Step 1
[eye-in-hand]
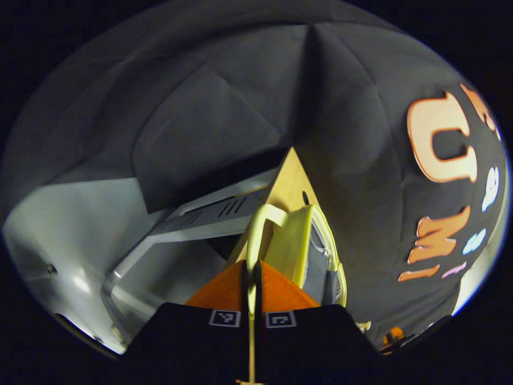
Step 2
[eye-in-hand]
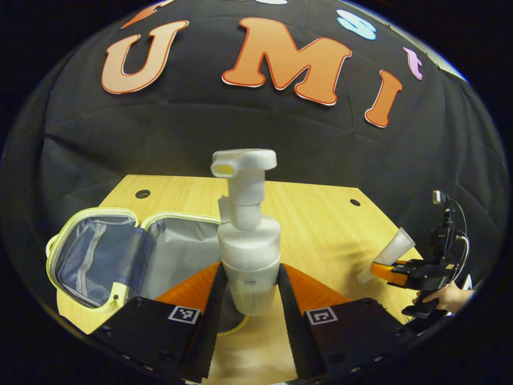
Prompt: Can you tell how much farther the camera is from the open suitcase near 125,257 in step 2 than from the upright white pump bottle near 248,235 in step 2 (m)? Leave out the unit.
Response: 0.133

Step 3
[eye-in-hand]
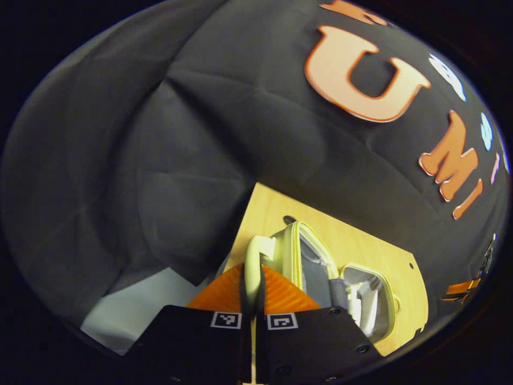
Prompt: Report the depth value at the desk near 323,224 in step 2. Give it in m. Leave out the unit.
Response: 0.525

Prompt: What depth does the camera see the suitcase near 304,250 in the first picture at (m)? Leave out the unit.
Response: 0.175

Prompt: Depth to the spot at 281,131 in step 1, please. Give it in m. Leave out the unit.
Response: 0.442

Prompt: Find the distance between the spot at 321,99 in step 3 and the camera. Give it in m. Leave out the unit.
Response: 0.377

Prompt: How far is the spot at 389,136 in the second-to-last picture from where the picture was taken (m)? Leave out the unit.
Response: 0.544

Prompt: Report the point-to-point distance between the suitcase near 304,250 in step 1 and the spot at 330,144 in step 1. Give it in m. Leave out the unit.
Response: 0.378

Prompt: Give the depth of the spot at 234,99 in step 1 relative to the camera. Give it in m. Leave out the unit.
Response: 0.393

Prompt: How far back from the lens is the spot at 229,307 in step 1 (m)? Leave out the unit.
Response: 0.072

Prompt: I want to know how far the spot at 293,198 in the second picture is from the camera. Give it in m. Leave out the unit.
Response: 0.636

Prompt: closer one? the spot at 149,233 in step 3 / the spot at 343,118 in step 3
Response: spot at 343,118 in step 3

